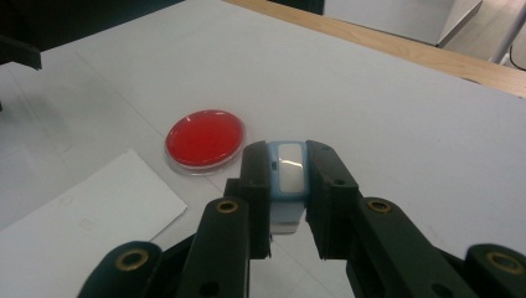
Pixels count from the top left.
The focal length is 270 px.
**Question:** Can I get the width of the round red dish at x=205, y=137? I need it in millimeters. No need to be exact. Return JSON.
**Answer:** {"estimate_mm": 76}

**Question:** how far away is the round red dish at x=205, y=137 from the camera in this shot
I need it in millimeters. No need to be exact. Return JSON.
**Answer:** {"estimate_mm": 265}

